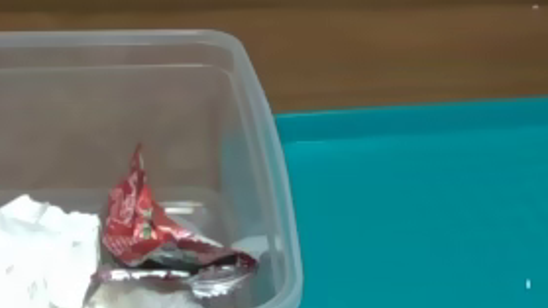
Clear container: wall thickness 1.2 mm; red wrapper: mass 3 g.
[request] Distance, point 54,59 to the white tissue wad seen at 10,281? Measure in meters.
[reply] 0.102 m
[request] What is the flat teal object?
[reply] It looks like a plastic tray.
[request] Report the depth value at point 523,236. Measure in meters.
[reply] 0.354 m
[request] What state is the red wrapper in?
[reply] Crumpled
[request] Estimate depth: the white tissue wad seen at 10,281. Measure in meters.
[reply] 0.257 m
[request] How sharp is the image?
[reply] Slightly blurry
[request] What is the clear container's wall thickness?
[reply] The clear container's wall thickness is 1.2 mm.
